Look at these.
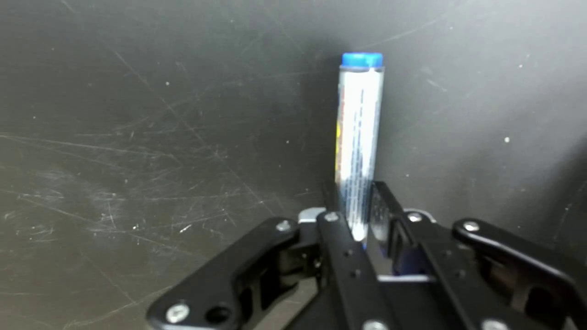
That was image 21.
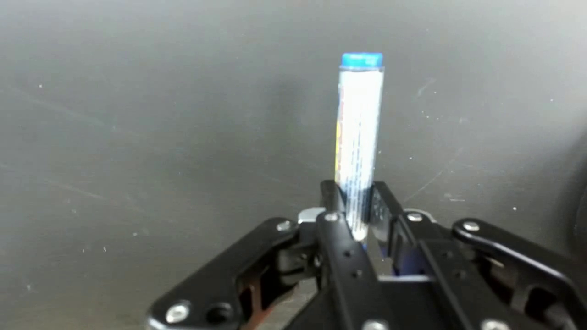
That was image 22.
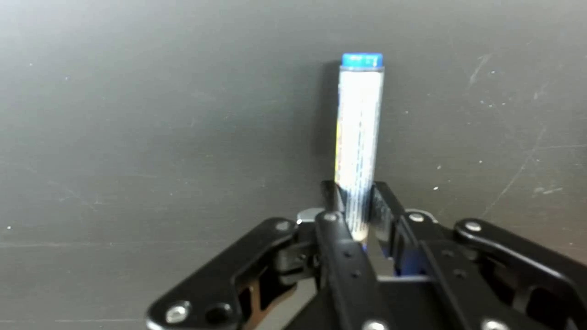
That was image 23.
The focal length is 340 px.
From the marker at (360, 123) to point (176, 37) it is 9 centimeters.
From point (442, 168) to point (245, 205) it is 11 centimeters.
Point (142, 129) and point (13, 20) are 7 centimeters apart.
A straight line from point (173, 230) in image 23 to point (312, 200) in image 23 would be 8 centimeters long.
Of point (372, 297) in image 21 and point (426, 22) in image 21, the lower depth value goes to point (372, 297) in image 21.
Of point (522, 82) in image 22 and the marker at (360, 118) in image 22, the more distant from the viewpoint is point (522, 82) in image 22.
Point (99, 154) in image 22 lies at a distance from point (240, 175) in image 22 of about 10 centimeters.
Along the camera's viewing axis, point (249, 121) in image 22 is 24 centimeters out.
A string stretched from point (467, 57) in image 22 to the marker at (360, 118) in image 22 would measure 13 centimeters.
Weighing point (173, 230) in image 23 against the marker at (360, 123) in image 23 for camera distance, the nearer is the marker at (360, 123) in image 23.
